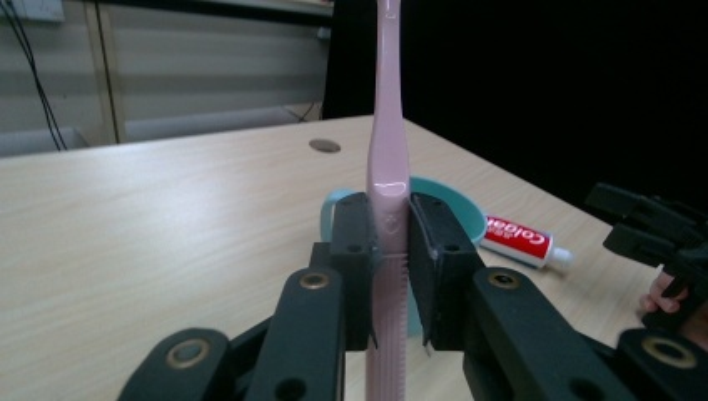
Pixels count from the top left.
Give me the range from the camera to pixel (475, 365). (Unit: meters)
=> 0.071 meters
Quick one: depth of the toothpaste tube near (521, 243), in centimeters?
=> 38.1 centimeters
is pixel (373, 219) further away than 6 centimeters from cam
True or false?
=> true
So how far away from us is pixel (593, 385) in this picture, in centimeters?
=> 4.6 centimeters
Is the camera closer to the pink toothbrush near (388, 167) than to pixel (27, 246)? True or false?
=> true
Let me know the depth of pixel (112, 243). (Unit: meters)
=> 0.299 meters
